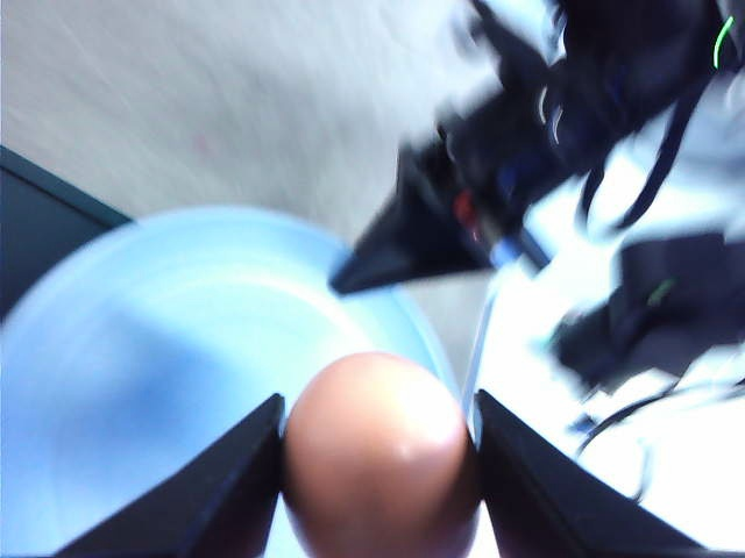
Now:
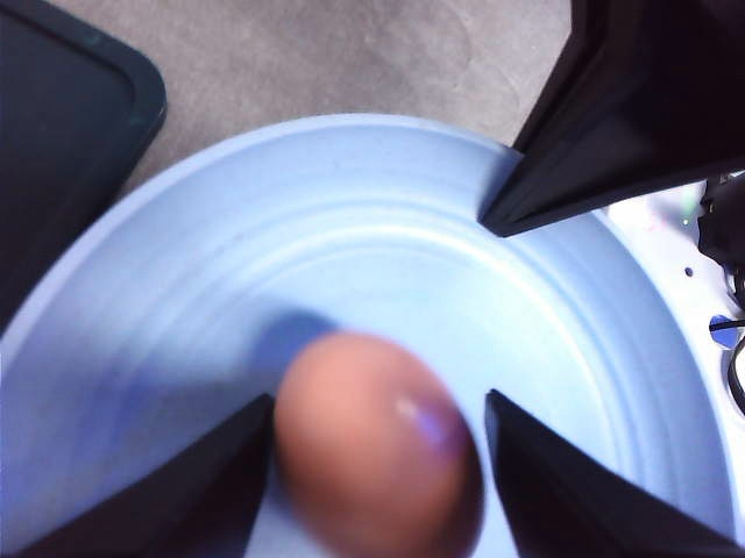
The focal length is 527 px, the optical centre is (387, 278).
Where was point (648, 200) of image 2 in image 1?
[521, 326]
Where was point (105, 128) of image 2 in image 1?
hidden
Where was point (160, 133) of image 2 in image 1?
hidden
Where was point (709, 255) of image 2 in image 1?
[566, 366]
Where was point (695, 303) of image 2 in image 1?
[557, 403]
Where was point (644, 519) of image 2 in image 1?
on the gripper
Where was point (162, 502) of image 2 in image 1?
on the gripper
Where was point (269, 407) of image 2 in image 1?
on the gripper
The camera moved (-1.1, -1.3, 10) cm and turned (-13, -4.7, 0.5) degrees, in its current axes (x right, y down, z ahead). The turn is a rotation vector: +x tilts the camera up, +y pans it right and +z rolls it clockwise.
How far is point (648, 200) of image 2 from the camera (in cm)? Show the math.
In image 1: (521, 326)
Lens distortion: small
Without the rotation = (521, 326) rotated by (13, 4.7, -0.5) degrees = (569, 204)
Shift in x = 569 - 648 = -79 px
Pixels from centre = 569 - 387 = 182 px
Depth = (focal length * move right - pixels from centre * move ahead) / shift = (527 * (-1.1) - 182 * 10) / (-79) = (-579.7 - 1820) / (-79) = -2399.7 / (-79) = 30.4 cm
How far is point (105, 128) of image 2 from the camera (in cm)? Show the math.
In image 1: hidden, so can't triangulate
Depth: about 22.2 cm
